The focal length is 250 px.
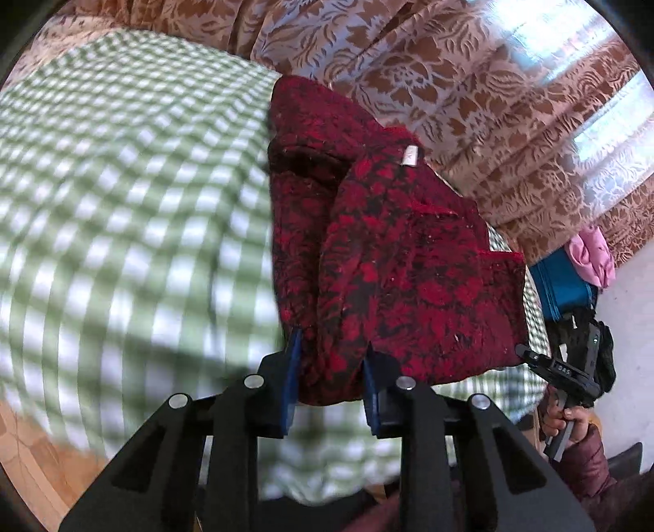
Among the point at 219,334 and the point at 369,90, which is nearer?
the point at 219,334

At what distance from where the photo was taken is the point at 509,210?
0.660 m

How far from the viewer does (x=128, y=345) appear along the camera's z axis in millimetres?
87

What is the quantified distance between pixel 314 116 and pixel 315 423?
0.846 feet

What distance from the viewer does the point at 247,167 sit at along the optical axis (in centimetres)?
18.3

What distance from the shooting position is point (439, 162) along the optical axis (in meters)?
0.580

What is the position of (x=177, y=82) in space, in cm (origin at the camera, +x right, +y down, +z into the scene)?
(-18.8, -24.1, 20.4)

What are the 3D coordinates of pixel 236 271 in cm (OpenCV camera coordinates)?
(-5.0, -0.1, 13.4)

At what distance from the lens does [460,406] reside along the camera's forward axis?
6.7 cm

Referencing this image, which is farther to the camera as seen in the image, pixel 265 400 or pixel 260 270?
pixel 260 270

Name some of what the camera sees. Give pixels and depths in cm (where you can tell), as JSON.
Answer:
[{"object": "dark maroon sleeve", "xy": [588, 462]}, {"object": "white label", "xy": [410, 157], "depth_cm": 12.3}, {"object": "patterned brown curtain", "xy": [470, 106], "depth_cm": 41.6}, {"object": "green-and-white checked cloth", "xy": [122, 229], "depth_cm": 10.9}]

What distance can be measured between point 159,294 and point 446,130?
65.6 centimetres

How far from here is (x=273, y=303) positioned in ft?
0.460

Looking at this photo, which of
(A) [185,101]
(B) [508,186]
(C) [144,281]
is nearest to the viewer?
(C) [144,281]

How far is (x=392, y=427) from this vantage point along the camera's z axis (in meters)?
0.065

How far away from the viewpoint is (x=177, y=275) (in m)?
0.113

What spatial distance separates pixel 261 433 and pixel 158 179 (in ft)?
0.552

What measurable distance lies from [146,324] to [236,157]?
0.147 m
